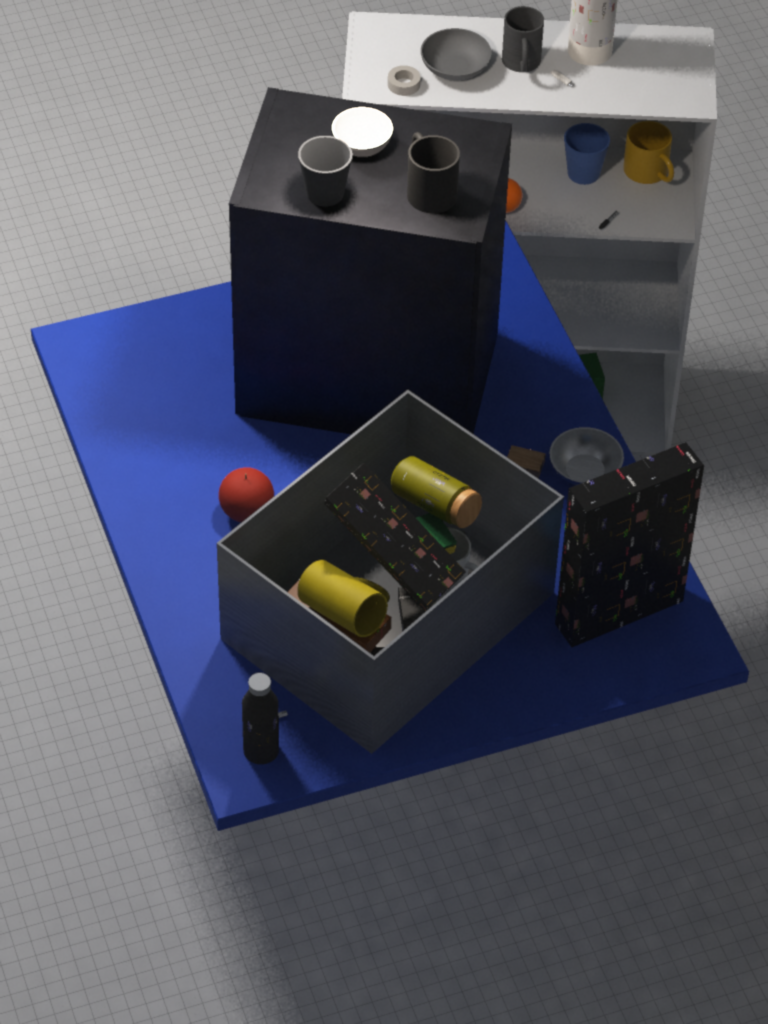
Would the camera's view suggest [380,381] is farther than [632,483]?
Yes

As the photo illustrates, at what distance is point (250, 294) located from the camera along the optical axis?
4.341 meters

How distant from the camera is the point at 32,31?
6295mm

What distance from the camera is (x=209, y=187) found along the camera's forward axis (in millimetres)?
5994

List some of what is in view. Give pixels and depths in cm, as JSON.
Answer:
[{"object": "mug", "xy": [344, 598], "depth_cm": 408.6}, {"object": "bottle", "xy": [260, 721], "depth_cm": 405.2}]

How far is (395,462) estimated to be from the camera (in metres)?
4.389

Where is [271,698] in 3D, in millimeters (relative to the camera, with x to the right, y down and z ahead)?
(-155, 257, 4042)

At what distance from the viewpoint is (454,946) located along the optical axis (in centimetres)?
484.2

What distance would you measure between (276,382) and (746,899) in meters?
1.226

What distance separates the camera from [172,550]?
4379 mm

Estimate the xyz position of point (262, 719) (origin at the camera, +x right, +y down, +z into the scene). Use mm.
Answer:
(-168, 287, 4049)

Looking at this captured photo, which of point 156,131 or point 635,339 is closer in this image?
point 635,339

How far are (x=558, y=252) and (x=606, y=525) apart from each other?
146.8cm

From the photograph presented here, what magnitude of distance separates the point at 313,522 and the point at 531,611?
0.347m

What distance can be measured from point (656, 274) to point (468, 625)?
147.2cm

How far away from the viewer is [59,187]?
598.6 centimetres

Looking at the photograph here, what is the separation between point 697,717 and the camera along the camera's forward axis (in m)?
5.152
